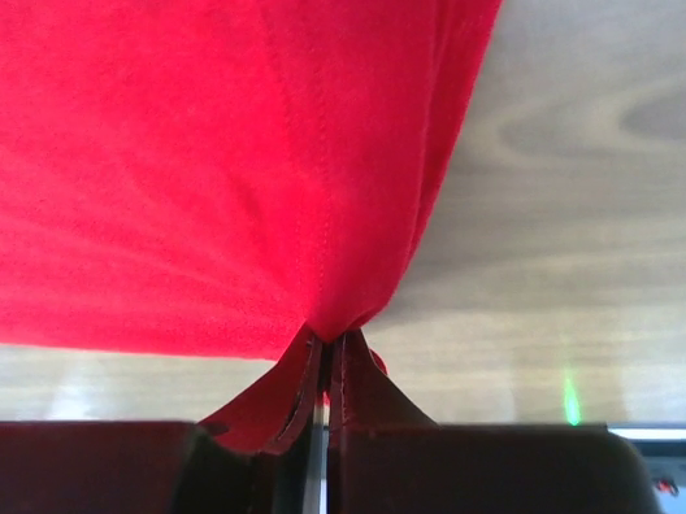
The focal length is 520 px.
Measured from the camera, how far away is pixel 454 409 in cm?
23.8

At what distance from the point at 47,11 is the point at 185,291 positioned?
0.090 meters

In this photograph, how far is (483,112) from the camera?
3.54 inches

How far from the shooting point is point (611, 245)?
0.397 feet

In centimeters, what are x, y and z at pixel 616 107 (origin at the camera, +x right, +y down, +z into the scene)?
(4.7, -2.6, 8.7)

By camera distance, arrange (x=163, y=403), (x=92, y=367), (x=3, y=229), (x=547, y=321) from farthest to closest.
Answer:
(x=163, y=403), (x=92, y=367), (x=547, y=321), (x=3, y=229)

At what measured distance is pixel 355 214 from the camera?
0.114 meters

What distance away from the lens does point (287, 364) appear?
10.6cm

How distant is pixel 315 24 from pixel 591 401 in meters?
0.204

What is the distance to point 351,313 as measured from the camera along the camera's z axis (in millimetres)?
136

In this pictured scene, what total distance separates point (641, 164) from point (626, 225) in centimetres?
2.0

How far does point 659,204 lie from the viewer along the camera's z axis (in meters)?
0.107

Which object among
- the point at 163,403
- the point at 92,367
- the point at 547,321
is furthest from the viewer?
the point at 163,403

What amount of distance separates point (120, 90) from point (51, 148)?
27 mm

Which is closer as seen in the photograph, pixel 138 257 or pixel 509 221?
pixel 509 221

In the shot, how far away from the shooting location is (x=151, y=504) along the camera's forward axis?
31 mm

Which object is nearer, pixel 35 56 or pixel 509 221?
pixel 35 56

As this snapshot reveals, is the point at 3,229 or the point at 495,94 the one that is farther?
the point at 3,229

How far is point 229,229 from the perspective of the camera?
12.6 cm

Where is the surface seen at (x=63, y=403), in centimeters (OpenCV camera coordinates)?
(-14.8, 7.7, 27.1)

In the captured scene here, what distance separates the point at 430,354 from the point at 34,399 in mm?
215

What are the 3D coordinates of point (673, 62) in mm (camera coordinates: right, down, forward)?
(52, -30, 79)
